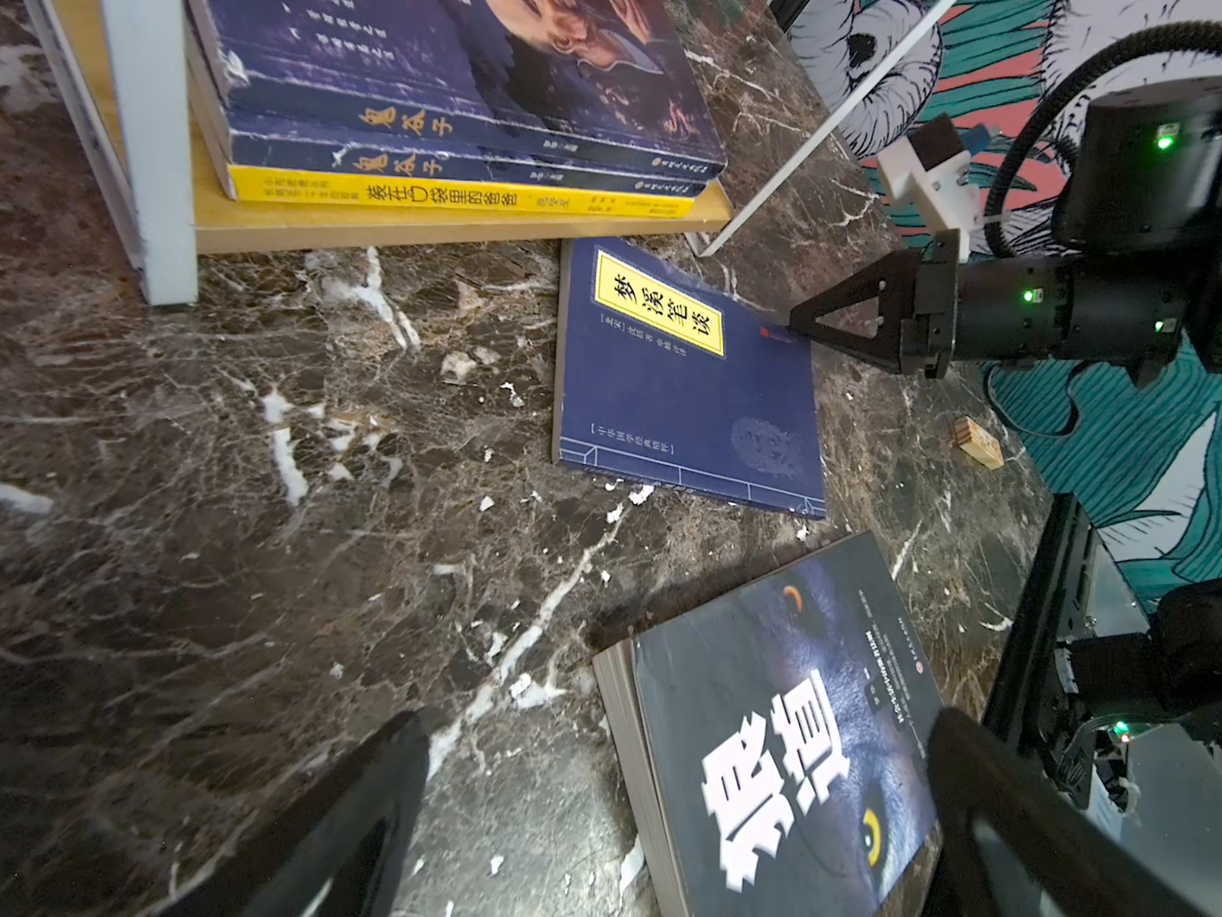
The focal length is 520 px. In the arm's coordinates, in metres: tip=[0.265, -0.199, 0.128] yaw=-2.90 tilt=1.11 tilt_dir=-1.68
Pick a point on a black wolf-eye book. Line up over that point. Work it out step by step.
Black wolf-eye book: at (780, 755)
Going straight down, the gripper lands at: (473, 755)
Gap right in the picture ≈ 0.131 m
Gap up in the picture ≈ 0.000 m
Picture right, in the arm's axes = (cos(yaw), sin(yaw)) = (cos(-2.90), sin(-2.90)) = (-0.971, -0.239)
Picture up, in the arm's axes = (-sin(yaw), cos(yaw)) = (0.239, -0.971)
Move = gap right · picture right + gap up · picture up = 0.131 · (-0.971, -0.239) + 0.000 · (0.239, -0.971) = (-0.127, -0.031) m
Goal = tip + move = (0.265, -0.199) + (-0.127, -0.031) = (0.138, -0.230) m
Length of the move = √((-0.127)² + (-0.031)²) = 0.131 m
Lined up before moving (within 0.02 m)? 0.131 ≥ 0.02, so no
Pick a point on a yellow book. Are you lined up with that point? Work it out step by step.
Yellow book: at (463, 196)
Going straight down, the gripper lands at: (473, 755)
Gap right in the picture ≈ -0.054 m
Gap up in the picture ≈ 0.179 m
Picture right, in the arm's axes = (cos(yaw), sin(yaw)) = (cos(-2.90), sin(-2.90)) = (-0.971, -0.239)
Picture up, in the arm's axes = (-sin(yaw), cos(yaw)) = (0.239, -0.971)
Move = gap right · picture right + gap up · picture up = -0.054 · (-0.971, -0.239) + 0.179 · (0.239, -0.971) = (0.095, -0.161) m
Goal = tip + move = (0.265, -0.199) + (0.095, -0.161) = (0.360, -0.360) m
Length of the move = √(0.095² + (-0.161)²) = 0.187 m
Lined up (within 0.02 m)? 0.187 ≥ 0.02, so no
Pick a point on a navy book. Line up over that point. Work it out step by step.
Navy book: at (685, 380)
Going straight down, the gripper lands at: (473, 755)
Gap right in the picture ≈ 0.082 m
Gap up in the picture ≈ 0.175 m
Picture right, in the arm's axes = (cos(yaw), sin(yaw)) = (cos(-2.90), sin(-2.90)) = (-0.971, -0.239)
Picture up, in the arm's axes = (-sin(yaw), cos(yaw)) = (0.239, -0.971)
Move = gap right · picture right + gap up · picture up = 0.082 · (-0.971, -0.239) + 0.175 · (0.239, -0.971) = (-0.038, -0.190) m
Goal = tip + move = (0.265, -0.199) + (-0.038, -0.190) = (0.227, -0.389) m
Length of the move = √((-0.038)² + (-0.190)²) = 0.194 m
Lined up before moving (within 0.02 m)? 0.194 ≥ 0.02, so no
